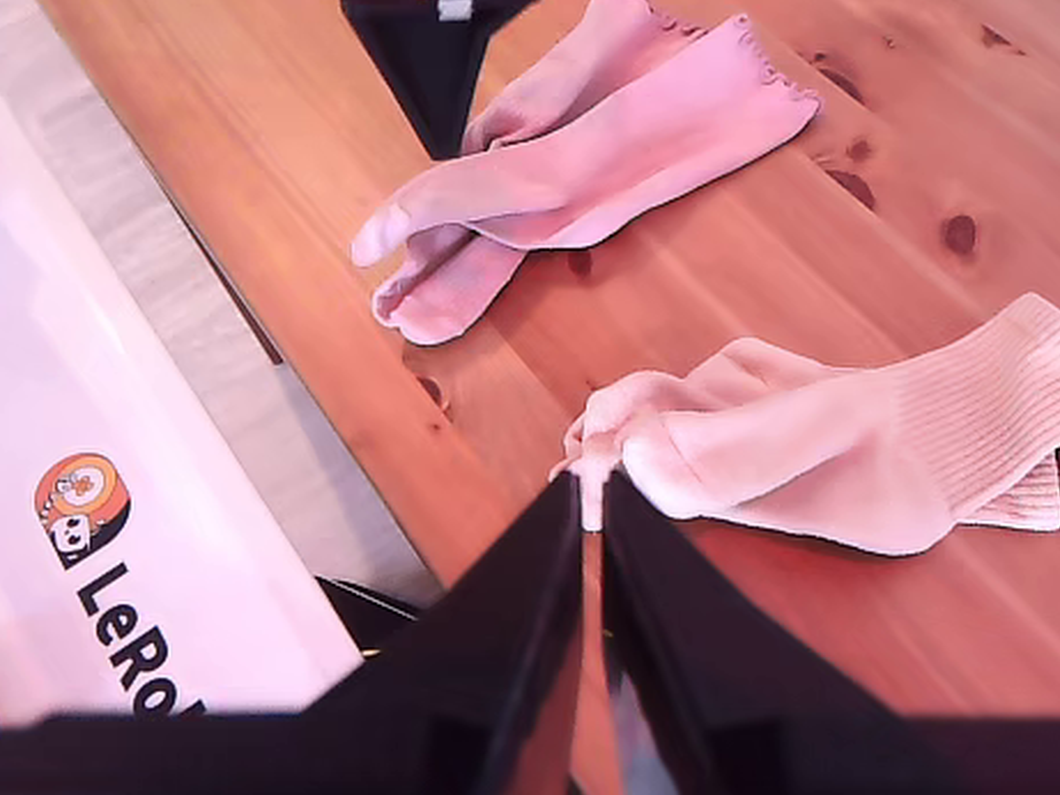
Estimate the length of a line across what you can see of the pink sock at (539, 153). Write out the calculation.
Actual span: about 23.4 cm
Edge pixels: (356, 262), (748, 30)
Apparent span = sqrt((748 - 356)^2 + (262 - 30)^2) = 456 px
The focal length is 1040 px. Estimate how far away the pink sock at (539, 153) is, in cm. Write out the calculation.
Depth = focal length * actual span / apparent span = 1040 * 23.4 / 456 = 53.4 cm
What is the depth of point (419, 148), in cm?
55.2
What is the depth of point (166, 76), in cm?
59.0
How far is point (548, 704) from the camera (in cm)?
9.8
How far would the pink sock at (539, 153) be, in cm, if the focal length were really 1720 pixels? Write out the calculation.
Depth = focal length * actual span / apparent span = 1720 * 23.4 / 456 = 88.3 cm
